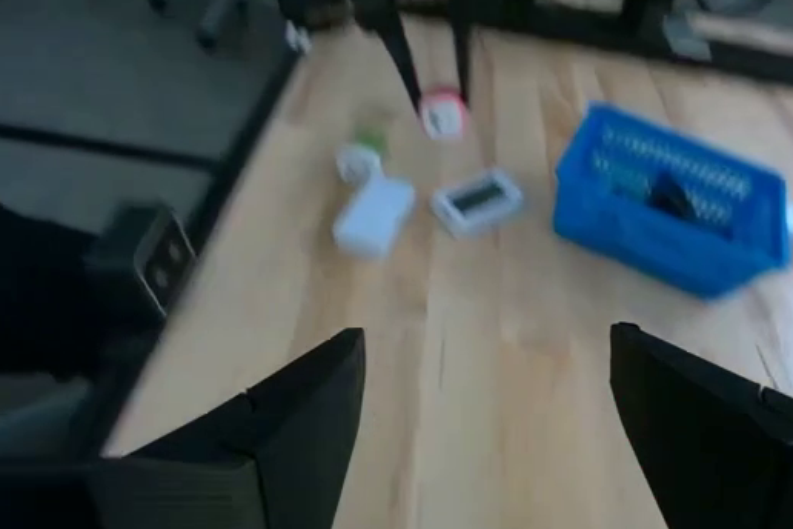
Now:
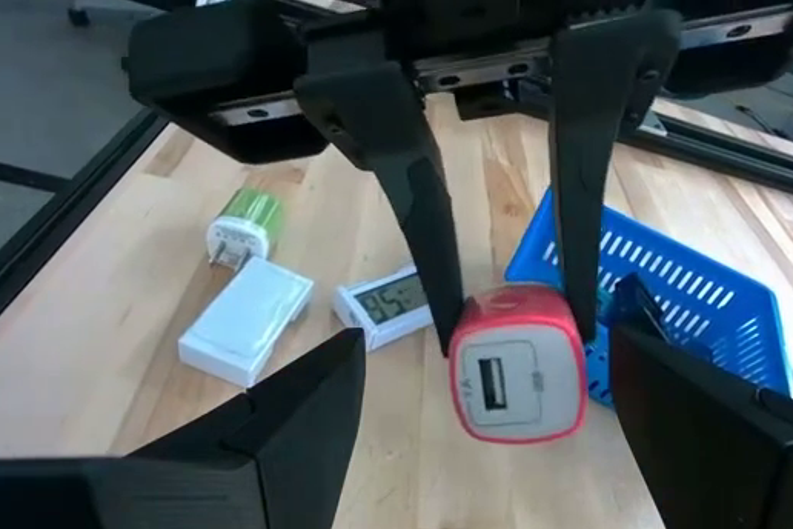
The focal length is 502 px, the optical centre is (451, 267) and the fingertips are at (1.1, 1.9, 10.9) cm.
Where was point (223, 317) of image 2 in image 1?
[359, 213]
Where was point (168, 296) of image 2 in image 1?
[315, 208]
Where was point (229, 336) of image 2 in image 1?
[365, 224]
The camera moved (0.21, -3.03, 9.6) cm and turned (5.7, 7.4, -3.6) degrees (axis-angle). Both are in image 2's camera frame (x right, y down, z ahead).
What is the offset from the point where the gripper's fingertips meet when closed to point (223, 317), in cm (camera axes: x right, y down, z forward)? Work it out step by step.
Same point in image 1: (359, 213)
Lens distortion: small
Without the rotation = (359, 213) rotated by (-5.7, -7.4, 3.6) degrees = (293, 254)
Parallax in x = 293 − 223 = 70 px
Pixels from centre = 293 − 451 = -158 px
Depth = (focal length × move right − pixels from centre × move ahead) ÷ parallax = (502 × 0.21 − (-158) × 9.6) ÷ 70 = (105.42 − (-1516.8)) ÷ 70 = 1622.22 ÷ 70 = 23.2 cm
Right of the camera = (x − centre x) × depth ÷ focal length = (223 − 451) × 23.2 ÷ 502 = -10.5 cm
Down from the camera = (y − centre y) × depth ÷ focal length = (317 − 267) × 23.2 ÷ 502 = 2.3 cm
From the fingertips = (right, down, depth) − fingertips = (-10.5, 2.3, 23.2) − (1.1, 1.9, 10.9) = (-11.6, 0.4, 12.3) cm
Between the fingers? no
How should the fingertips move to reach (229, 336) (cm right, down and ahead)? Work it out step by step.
Same point in image 1: (365, 224)
Lens distortion: small
Without the rotation = (365, 224) rotated by (-5.7, -7.4, 3.6) degrees = (298, 266)
Parallax in y = 266 − 336 = -70 px
Pixels from centre = 266 − 267 = -1 px
Depth = (focal length × move down − pixels from centre × move ahead) ÷ parallax = (502 × (-3.03) − (-1) × 9.6) ÷ (-70) = (-1521.06 − (-9.6)) ÷ (-70) = -1511.46 ÷ (-70) = 21.6 cm
Right of the camera = (x − centre x) × depth ÷ focal length = (229 − 451) × 21.6 ÷ 502 = -9.6 cm
Down from the camera = (y − centre y) × depth ÷ focal length = (336 − 267) × 21.6 ÷ 502 = 3.0 cm
From the fingertips = (right, down, depth) − fingertips = (-9.6, 3.0, 21.6) − (1.1, 1.9, 10.9) = (-10.7, 1.1, 10.7) cm
Between the fingers? no
